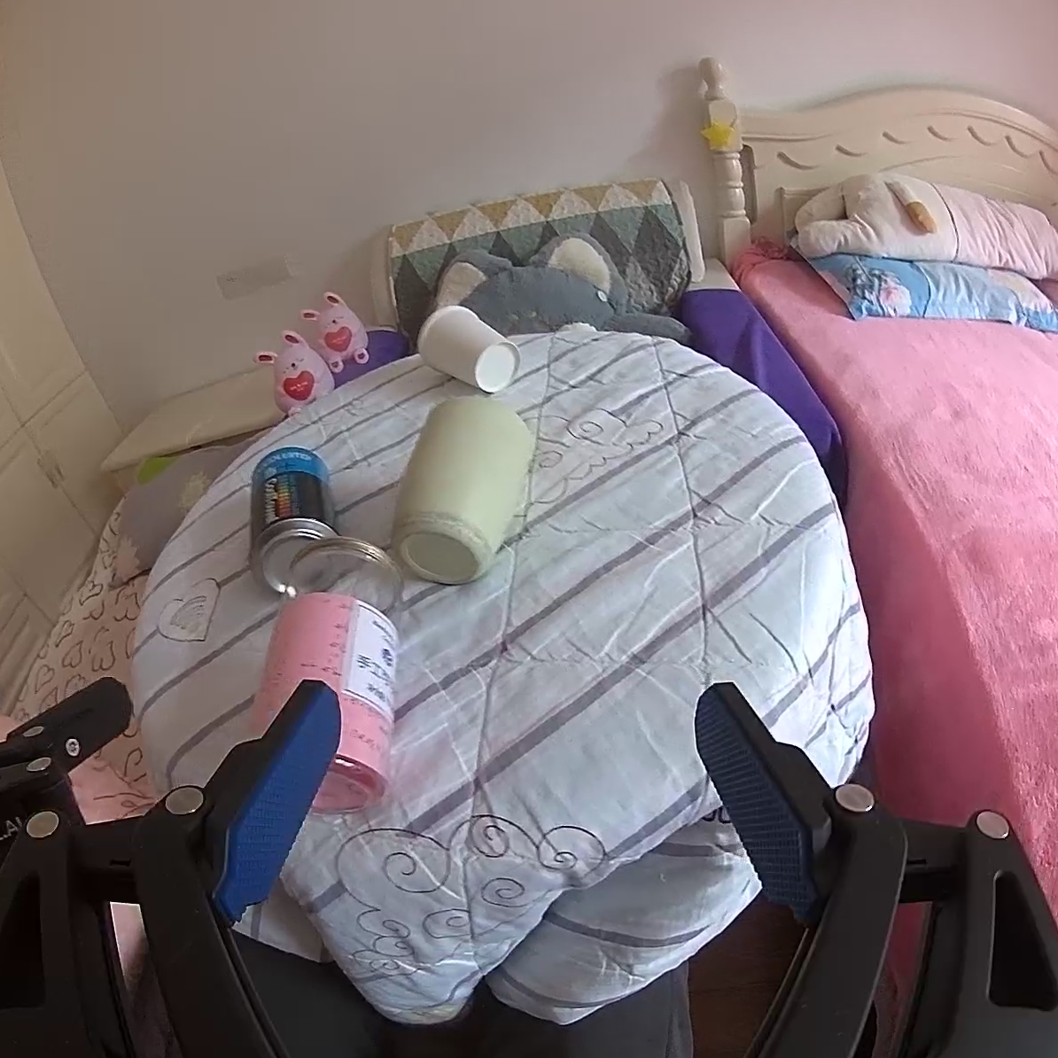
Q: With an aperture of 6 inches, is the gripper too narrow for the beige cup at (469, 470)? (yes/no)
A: No
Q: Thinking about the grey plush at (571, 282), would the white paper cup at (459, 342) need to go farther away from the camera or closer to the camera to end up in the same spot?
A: Farther
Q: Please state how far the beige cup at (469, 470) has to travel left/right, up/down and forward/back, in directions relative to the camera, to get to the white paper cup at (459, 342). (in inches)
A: Left 1.0 inches, up 5.9 inches, forward 7.0 inches
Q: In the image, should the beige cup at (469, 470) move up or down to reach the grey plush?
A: Up
